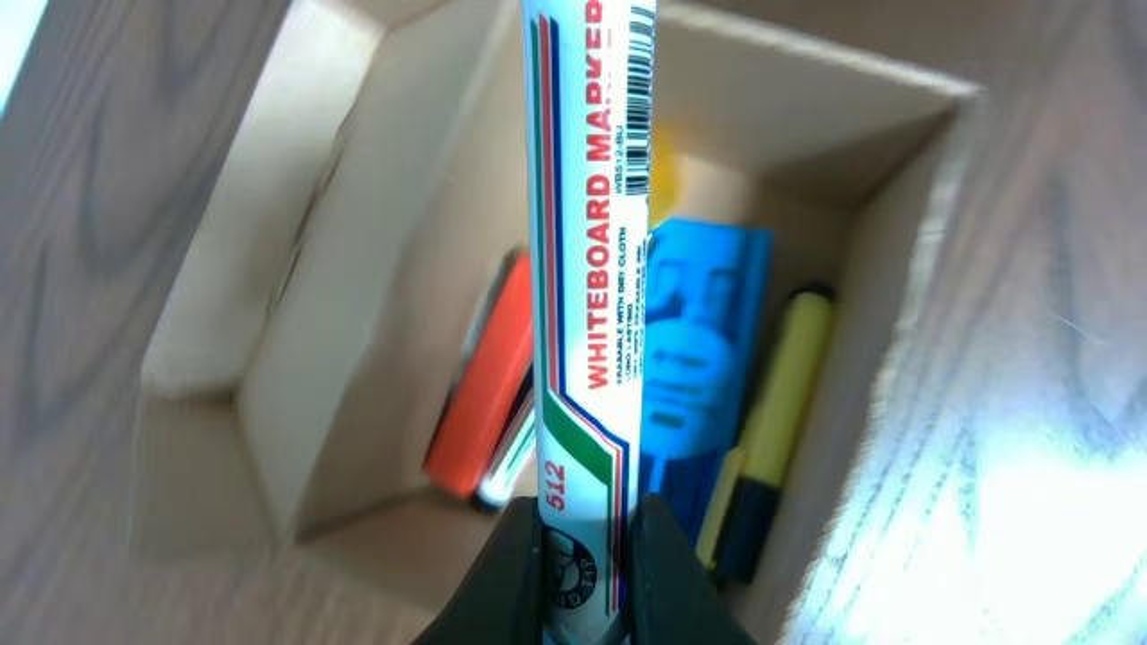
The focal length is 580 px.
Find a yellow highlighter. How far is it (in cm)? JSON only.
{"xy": [746, 493], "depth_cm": 20.2}
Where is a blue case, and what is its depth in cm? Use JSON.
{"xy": [710, 258], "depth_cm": 24.8}
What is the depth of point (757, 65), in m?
0.18
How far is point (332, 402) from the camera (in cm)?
17.9
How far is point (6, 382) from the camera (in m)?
0.32
